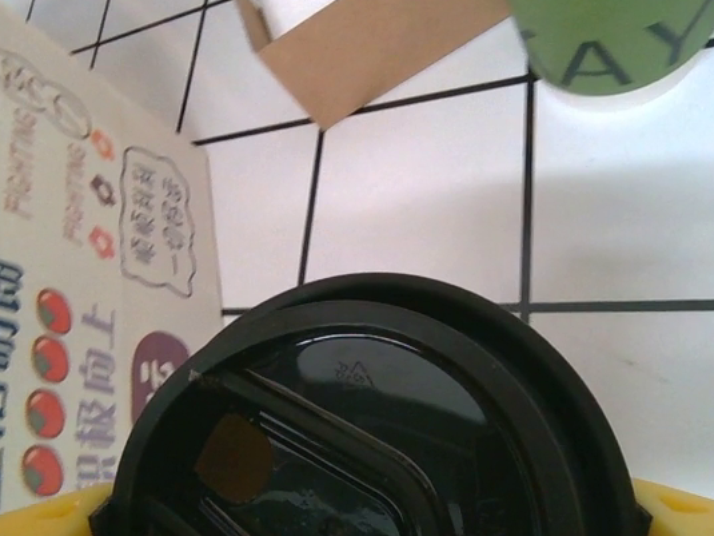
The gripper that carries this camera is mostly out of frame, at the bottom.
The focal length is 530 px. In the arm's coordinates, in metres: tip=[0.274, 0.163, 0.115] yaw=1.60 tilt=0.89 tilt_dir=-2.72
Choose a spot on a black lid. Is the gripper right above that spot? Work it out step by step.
Black lid: at (357, 473)
Going straight down, the gripper lands at: (367, 511)
Error right in the image ≈ 0.005 m
Error up in the image ≈ 0.005 m
Image right, in the arm's axes = (cos(yaw), sin(yaw)) = (cos(1.60), sin(1.60)) = (-0.029, 1.000)
Image up, in the arm's axes = (-sin(yaw), cos(yaw)) = (-1.000, -0.029)
Move = error right × image right + error up × image up = 0.005 × (-0.029, 1.000) + 0.005 × (-1.000, -0.029) = (-0.005, 0.005) m
Goal = tip + move = (0.274, 0.163) + (-0.005, 0.005) = (0.269, 0.168) m
Distance to move = √((-0.005)² + 0.005²) = 0.007 m
Lined up (within 0.02 m)? 0.007 < 0.02, so yes
